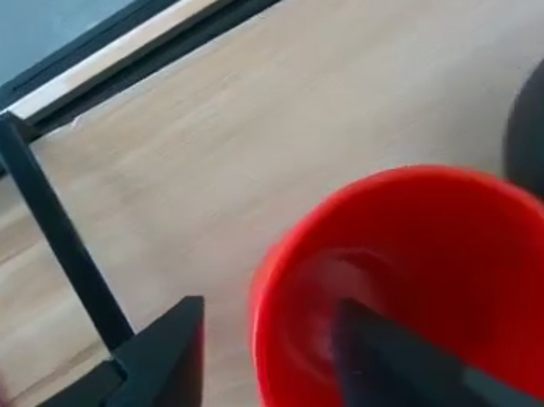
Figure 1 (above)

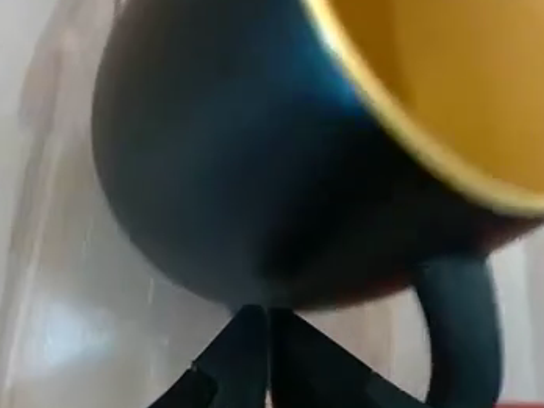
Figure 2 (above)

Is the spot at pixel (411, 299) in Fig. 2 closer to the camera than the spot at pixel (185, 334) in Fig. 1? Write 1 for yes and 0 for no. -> 0
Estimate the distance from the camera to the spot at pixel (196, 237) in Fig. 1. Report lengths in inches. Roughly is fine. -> 8 inches
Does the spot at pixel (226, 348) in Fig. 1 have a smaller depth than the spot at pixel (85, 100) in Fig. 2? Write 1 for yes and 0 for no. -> 0
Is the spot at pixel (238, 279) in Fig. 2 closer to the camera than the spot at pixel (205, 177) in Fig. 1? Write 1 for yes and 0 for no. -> 1
